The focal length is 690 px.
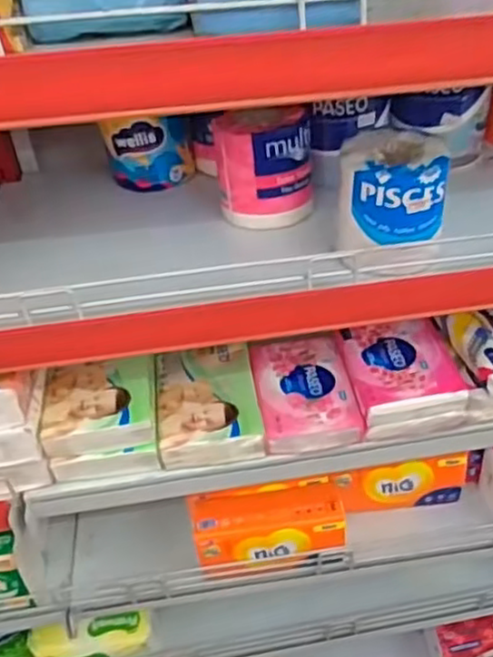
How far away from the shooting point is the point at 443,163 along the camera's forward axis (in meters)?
0.561

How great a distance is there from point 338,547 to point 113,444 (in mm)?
321

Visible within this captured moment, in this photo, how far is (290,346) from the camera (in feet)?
2.650

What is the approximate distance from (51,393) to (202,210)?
10.84 inches

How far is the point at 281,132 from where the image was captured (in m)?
0.642

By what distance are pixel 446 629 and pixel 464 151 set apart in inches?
29.24

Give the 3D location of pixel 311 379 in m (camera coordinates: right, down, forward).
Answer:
(0.073, 0.057, 0.757)

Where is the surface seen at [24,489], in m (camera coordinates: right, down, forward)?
(-0.225, 0.164, 0.709)

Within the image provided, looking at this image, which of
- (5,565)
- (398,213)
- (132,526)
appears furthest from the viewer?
(132,526)

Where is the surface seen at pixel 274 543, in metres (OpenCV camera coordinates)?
(0.032, 0.249, 0.779)

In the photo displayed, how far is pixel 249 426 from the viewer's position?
703 millimetres

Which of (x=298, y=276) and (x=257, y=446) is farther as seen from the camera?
(x=257, y=446)

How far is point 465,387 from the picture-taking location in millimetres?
695

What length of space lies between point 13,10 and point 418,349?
48.7 cm

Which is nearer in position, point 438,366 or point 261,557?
point 438,366

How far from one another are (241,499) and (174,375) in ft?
0.566

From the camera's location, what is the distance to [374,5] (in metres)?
0.550

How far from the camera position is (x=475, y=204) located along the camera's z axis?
1044 millimetres

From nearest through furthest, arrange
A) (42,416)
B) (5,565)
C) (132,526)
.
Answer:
(42,416) < (5,565) < (132,526)

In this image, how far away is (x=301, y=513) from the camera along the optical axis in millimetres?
792

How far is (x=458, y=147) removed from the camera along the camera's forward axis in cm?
75.1

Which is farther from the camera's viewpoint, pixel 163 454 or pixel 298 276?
pixel 163 454

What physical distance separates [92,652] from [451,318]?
638 millimetres
